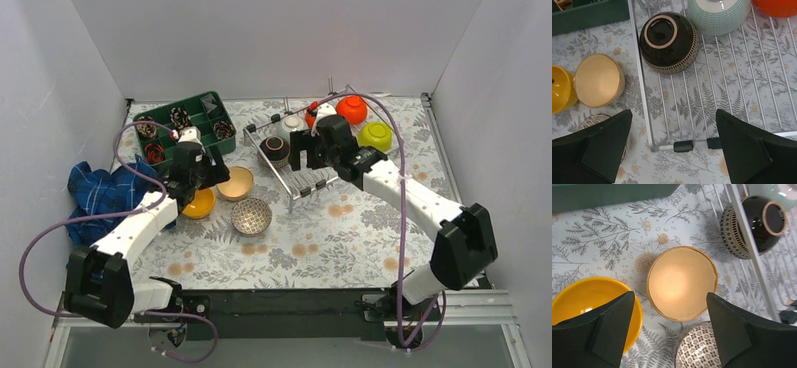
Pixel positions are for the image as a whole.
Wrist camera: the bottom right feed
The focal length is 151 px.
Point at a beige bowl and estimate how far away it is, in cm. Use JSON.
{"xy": [682, 283], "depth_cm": 27.4}
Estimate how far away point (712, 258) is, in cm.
31.2
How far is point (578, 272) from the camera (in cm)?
23.1
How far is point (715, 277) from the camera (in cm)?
24.0
